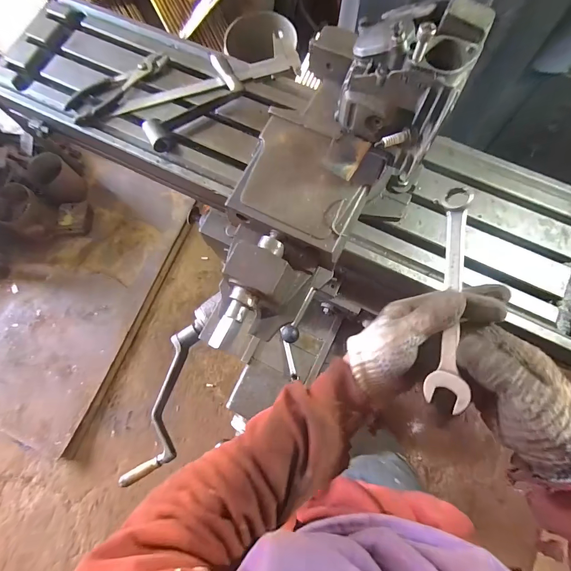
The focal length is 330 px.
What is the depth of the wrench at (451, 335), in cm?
31.7
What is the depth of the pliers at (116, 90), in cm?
57.8
